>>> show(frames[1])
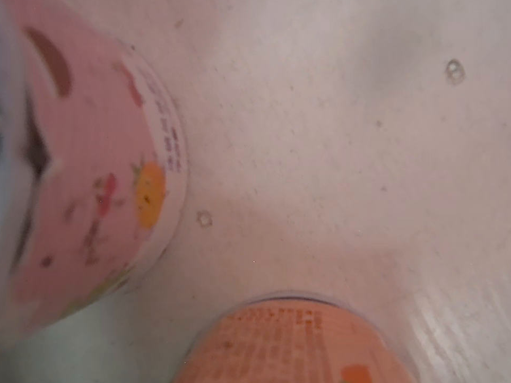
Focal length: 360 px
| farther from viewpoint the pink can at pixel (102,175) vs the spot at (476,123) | The spot at (476,123). |
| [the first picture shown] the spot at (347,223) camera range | 9.8 cm. |
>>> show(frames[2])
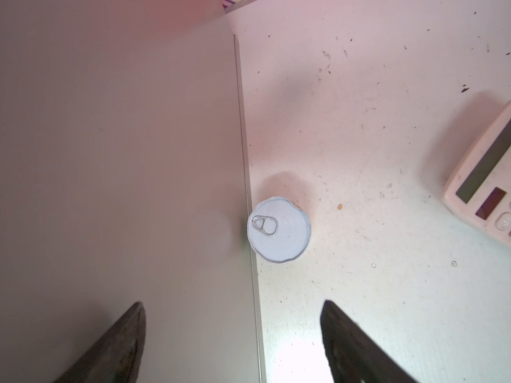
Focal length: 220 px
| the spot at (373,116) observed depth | 32.0 cm. |
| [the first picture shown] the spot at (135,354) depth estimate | 10.7 cm. |
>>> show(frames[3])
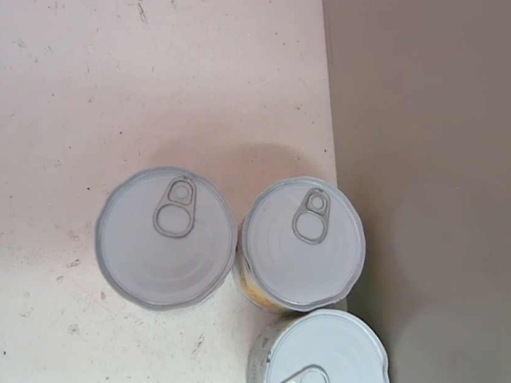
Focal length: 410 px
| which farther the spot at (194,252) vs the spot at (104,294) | The spot at (104,294). |
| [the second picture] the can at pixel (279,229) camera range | 26.4 cm. |
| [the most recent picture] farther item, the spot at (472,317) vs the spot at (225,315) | The spot at (225,315). |
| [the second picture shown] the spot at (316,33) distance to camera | 36.6 cm. |
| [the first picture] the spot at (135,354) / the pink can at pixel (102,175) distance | 6.8 cm. |
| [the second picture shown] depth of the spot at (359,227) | 29.9 cm. |
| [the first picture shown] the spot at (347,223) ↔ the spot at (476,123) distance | 4.2 cm. |
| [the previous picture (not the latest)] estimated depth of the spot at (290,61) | 36.8 cm. |
